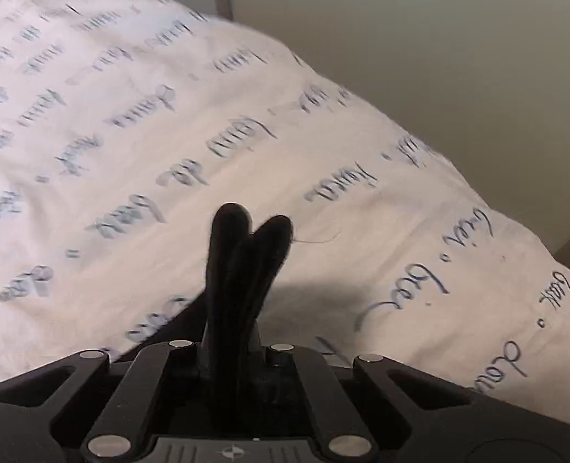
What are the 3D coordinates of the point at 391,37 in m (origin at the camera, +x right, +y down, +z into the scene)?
(0.148, -0.255, 0.491)

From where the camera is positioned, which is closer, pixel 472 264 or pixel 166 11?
pixel 472 264

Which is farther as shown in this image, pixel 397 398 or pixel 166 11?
pixel 166 11

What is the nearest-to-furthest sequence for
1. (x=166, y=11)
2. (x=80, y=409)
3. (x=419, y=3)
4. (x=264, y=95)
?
(x=80, y=409) → (x=264, y=95) → (x=166, y=11) → (x=419, y=3)

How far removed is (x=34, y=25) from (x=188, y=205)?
0.287 meters

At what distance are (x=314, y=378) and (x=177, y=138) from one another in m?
0.187

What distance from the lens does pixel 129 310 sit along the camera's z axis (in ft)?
0.614

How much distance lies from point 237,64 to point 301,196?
0.116 m

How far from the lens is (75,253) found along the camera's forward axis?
0.658 feet

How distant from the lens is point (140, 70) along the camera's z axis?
265mm

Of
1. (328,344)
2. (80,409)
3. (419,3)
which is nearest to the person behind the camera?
(80,409)

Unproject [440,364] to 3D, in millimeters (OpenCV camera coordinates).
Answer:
(75, 62, 178)

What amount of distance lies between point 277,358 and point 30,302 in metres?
0.153

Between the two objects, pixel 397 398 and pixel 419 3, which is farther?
pixel 419 3

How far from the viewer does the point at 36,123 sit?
24.6cm

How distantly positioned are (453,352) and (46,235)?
22.5 cm

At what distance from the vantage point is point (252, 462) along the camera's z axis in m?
0.057

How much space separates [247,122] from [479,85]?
0.341 metres

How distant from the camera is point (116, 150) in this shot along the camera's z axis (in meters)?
0.233

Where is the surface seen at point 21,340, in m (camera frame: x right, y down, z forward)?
(-0.135, 0.058, 0.176)

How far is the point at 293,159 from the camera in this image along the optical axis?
0.756 feet

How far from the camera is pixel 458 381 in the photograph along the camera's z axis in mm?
173

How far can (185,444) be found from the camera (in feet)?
0.202
